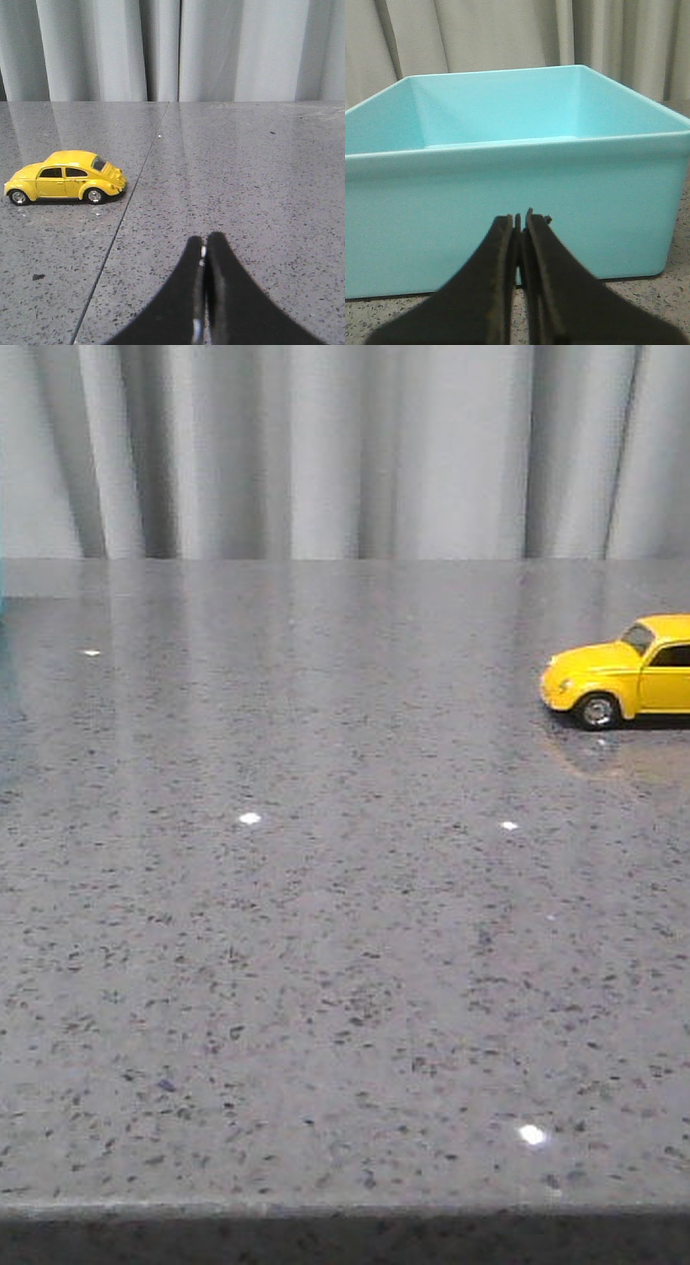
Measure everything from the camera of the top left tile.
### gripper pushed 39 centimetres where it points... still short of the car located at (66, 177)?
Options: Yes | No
No

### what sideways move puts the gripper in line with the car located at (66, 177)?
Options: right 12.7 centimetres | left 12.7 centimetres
left 12.7 centimetres

